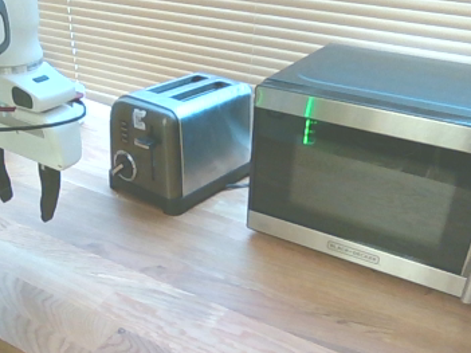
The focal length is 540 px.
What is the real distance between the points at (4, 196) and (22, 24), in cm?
26.9
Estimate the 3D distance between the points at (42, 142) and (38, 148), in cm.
1.3
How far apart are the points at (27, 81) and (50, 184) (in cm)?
14.2
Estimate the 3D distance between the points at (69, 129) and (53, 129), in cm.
2.3
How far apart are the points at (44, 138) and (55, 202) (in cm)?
11.2
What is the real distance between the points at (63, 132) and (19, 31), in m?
0.123
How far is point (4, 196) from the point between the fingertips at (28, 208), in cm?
4.2
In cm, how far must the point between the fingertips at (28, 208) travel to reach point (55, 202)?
5.8
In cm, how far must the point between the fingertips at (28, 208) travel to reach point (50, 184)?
8.4
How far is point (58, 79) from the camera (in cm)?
65.3
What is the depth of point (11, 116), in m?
0.677
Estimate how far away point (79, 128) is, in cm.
66.5
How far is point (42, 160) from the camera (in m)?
0.676
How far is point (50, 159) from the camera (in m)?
0.665
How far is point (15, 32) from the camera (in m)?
0.607
